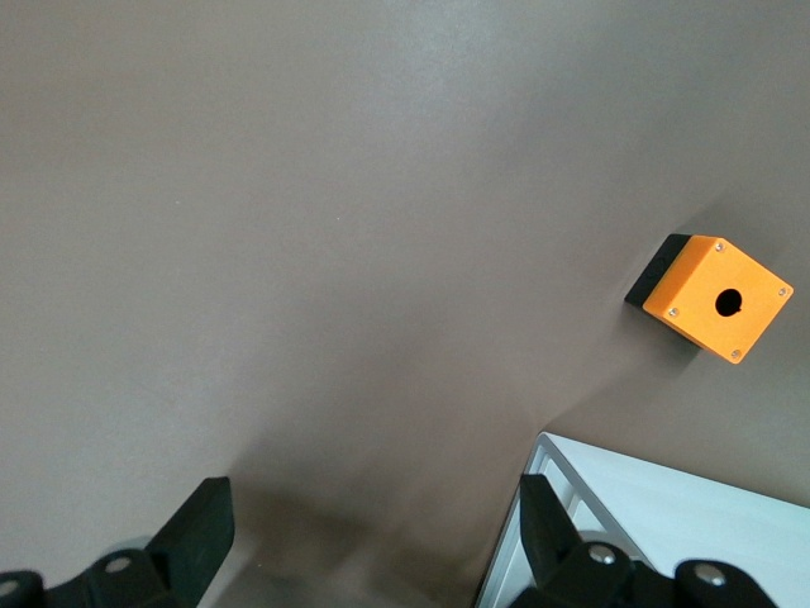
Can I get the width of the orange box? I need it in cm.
8.5 cm
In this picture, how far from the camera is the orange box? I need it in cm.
36.7 cm
